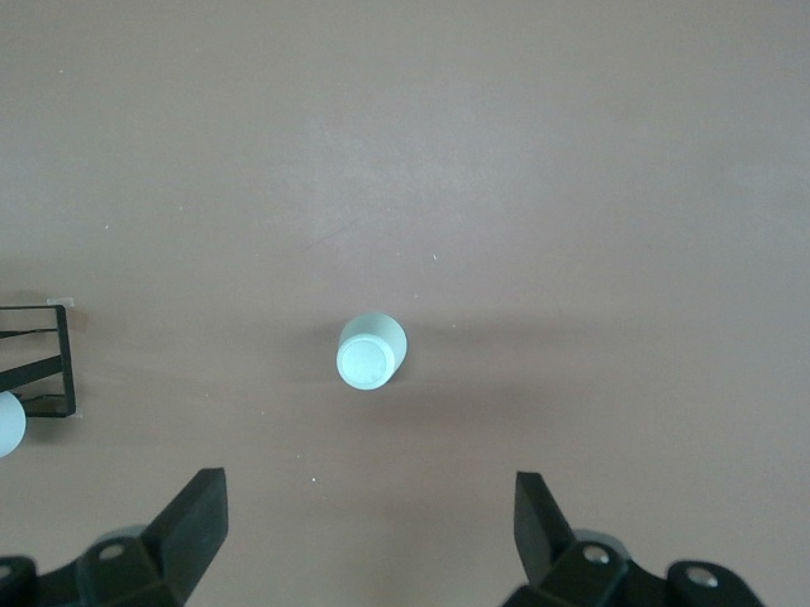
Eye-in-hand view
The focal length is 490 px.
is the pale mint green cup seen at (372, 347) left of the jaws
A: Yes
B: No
A
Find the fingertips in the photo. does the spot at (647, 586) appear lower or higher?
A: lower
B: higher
A
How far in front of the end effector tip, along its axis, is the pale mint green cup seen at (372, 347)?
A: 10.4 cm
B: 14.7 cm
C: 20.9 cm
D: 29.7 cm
D
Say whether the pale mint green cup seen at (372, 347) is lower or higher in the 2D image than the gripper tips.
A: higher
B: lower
A
